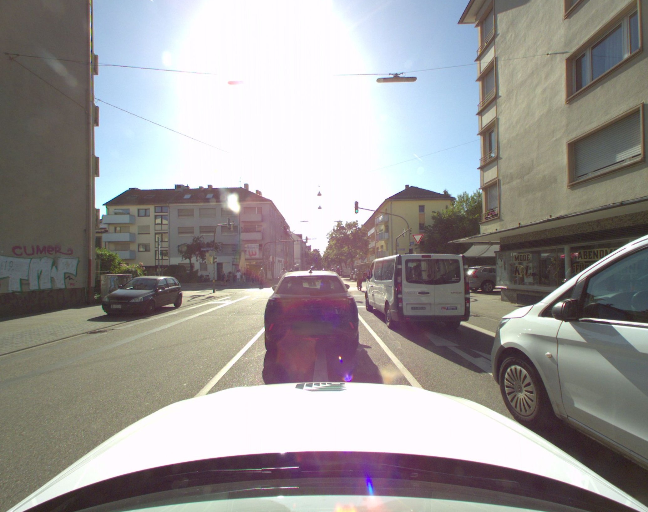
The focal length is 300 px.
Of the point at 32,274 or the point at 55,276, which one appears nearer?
the point at 32,274

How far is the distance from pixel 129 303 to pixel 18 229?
4852 millimetres

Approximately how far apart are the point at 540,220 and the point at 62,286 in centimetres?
1828

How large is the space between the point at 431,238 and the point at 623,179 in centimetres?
3432

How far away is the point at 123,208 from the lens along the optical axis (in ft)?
155

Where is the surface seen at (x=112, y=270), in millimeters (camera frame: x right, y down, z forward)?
(-12341, 817, 17305)

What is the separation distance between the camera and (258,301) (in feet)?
51.6

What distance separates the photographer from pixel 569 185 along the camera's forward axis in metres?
10.2

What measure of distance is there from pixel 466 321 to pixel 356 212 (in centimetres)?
1589

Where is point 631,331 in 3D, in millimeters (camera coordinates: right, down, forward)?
(2019, 494, 2032)

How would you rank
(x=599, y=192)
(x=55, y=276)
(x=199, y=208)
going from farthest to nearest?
(x=199, y=208), (x=55, y=276), (x=599, y=192)

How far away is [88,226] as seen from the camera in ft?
46.4

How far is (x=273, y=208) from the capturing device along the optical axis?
5013 centimetres

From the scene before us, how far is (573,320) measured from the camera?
2.51 metres

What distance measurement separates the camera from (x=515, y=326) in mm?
3194

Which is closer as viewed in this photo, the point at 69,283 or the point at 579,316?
the point at 579,316

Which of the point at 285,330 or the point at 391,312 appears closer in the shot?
the point at 285,330

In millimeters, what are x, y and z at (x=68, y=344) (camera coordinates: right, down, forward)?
(-5813, 1989, 6665)

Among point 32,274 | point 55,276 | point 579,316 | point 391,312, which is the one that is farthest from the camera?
point 55,276

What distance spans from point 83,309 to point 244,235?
3372cm

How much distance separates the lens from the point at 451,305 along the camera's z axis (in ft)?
24.1

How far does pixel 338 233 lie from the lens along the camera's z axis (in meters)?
55.6

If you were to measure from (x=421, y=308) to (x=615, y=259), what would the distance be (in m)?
5.11
